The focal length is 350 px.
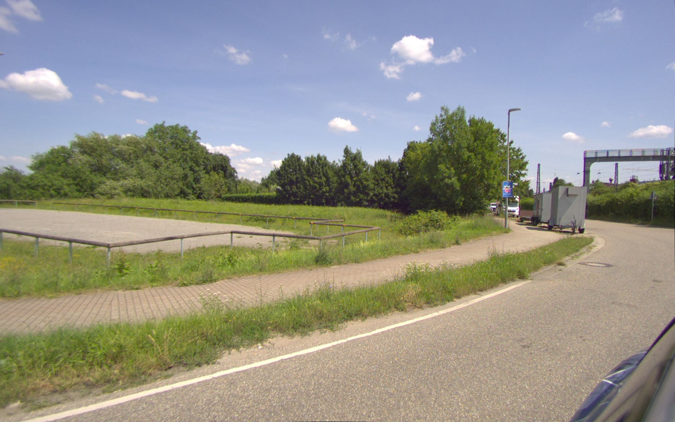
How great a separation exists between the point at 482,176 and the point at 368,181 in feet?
88.7

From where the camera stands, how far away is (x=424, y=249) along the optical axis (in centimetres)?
1254

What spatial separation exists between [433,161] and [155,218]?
26.7m

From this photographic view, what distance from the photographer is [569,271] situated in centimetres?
857

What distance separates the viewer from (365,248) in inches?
466

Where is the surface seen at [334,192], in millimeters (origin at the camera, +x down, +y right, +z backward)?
(-2170, 252, -56384)

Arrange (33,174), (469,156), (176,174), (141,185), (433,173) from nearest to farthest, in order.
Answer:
(469,156)
(433,173)
(33,174)
(141,185)
(176,174)

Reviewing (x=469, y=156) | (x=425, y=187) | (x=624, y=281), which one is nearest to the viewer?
(x=624, y=281)

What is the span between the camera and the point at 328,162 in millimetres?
61904

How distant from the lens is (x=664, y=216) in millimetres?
29290

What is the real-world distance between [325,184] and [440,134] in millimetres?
35351

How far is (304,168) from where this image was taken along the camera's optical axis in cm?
6148

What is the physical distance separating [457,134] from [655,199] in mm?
18566

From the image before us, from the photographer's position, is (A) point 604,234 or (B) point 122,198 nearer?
(A) point 604,234

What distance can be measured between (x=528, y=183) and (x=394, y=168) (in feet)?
80.3

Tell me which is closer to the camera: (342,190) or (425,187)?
(425,187)

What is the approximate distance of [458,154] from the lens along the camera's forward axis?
32.4 metres

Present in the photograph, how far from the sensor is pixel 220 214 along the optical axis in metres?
38.3

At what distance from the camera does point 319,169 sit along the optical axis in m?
60.6

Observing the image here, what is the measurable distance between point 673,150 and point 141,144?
90.2m

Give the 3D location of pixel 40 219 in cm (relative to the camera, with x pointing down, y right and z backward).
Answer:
(106, -2480, -2958)

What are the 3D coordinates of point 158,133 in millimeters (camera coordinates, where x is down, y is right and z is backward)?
(-16025, -39926, -79632)

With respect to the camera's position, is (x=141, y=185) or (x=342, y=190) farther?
(x=141, y=185)
